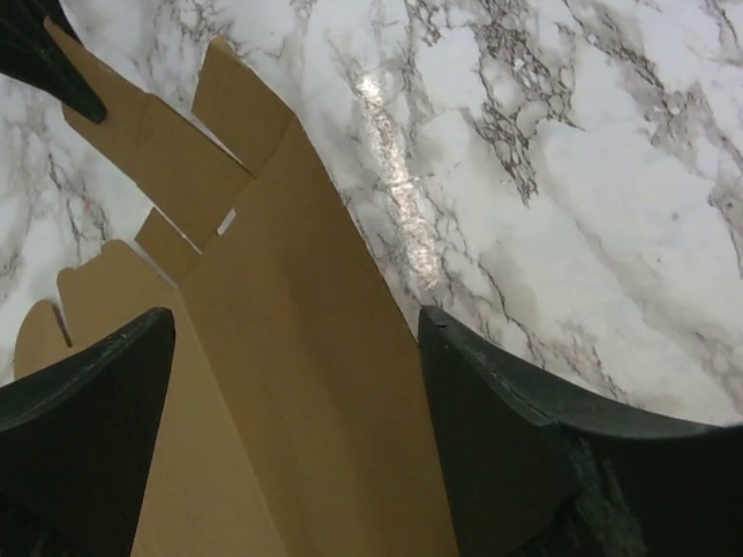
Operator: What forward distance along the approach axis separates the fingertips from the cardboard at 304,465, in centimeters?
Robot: 0.8 cm
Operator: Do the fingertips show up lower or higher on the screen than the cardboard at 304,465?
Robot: higher
